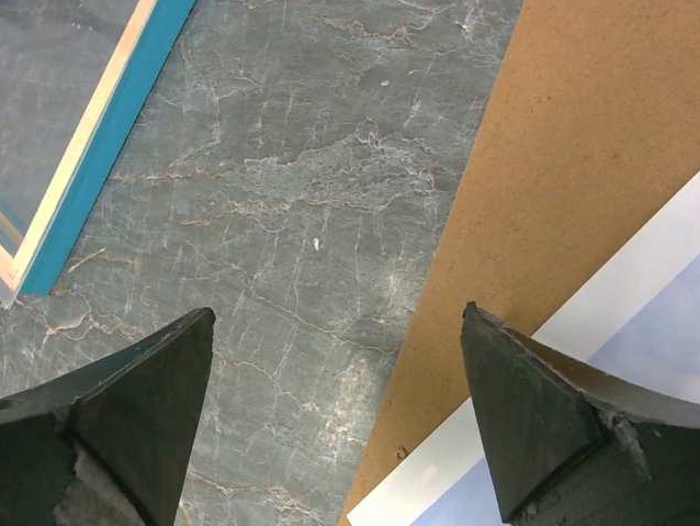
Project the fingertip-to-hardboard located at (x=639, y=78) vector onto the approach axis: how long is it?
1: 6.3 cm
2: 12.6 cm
1
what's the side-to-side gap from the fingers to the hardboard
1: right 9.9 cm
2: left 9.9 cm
1
